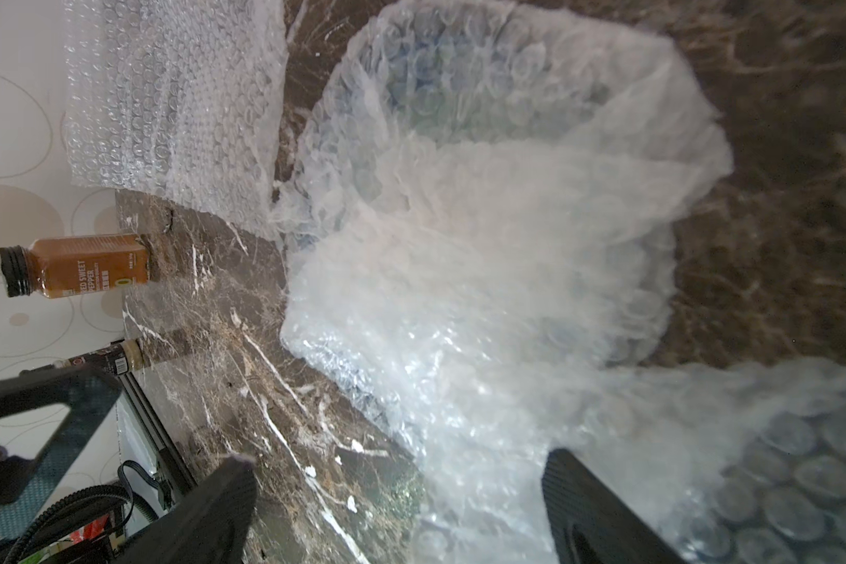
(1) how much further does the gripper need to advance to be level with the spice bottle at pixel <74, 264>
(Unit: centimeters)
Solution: 23.2cm.
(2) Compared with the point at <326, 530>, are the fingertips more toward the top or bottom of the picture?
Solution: Top.
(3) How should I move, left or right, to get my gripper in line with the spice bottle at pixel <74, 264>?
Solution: Left.
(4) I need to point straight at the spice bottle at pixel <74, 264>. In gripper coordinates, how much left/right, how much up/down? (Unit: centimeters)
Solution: 30.8cm to the left / 5.3cm down.
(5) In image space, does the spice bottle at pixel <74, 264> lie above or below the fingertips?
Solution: Above.
